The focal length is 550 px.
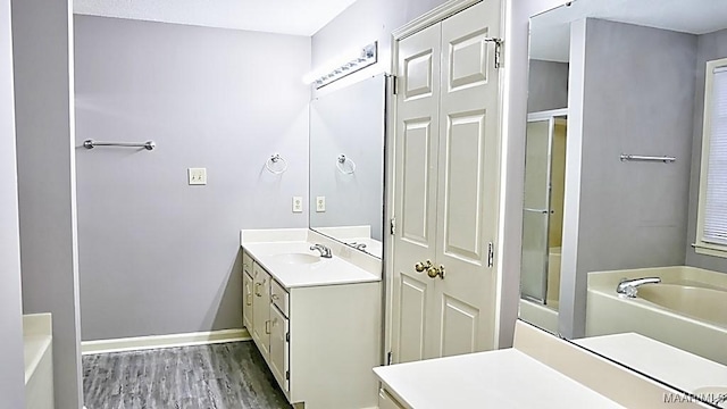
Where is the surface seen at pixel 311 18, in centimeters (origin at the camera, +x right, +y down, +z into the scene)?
(-35, -126, 376)

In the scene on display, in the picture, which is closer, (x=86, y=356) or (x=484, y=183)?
(x=484, y=183)

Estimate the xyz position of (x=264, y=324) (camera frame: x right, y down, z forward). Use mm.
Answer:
(-611, 737, 3395)

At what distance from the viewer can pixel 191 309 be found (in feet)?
13.6

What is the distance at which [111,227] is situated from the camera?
12.8 feet

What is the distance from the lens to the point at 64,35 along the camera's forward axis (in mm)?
2447

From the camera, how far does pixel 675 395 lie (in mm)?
1328

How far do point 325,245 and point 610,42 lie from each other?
2.63 metres

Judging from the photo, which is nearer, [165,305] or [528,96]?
[528,96]

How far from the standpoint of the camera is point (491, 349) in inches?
82.4

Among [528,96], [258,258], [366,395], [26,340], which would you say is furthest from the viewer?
[258,258]

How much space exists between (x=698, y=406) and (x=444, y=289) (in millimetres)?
1216

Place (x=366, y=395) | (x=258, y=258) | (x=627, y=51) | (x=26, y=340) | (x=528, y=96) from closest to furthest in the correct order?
(x=627, y=51) → (x=528, y=96) → (x=26, y=340) → (x=366, y=395) → (x=258, y=258)

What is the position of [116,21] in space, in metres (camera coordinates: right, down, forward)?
(-1.71, -1.27, 3.81)

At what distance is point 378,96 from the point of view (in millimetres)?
3012

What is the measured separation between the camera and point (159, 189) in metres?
4.00

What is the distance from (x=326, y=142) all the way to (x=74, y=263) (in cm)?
191

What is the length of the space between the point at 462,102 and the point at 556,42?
1.83 feet

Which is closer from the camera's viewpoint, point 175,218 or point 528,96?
point 528,96

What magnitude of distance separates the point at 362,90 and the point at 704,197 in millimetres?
2178

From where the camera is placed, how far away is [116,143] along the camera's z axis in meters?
3.86

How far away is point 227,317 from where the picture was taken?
424cm

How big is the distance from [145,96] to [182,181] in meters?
0.65
